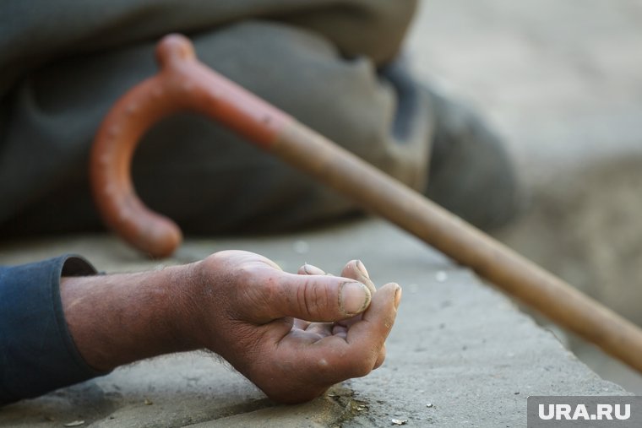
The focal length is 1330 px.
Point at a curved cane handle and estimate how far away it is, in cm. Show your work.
Position in the image: (147, 112)
Opposite edges: (105, 220), (214, 73)
Size in pixels = sqrt((214 - 105)^2 + (220 - 73)^2) = 183 px
Actual size: about 14.0 cm
Depth = focal length * actual size / size in pixels = 1330 * 14.0 / 183 = 101.7 cm
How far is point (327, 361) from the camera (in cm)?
66.4
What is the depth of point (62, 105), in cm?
104.6
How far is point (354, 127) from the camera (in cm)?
114.7
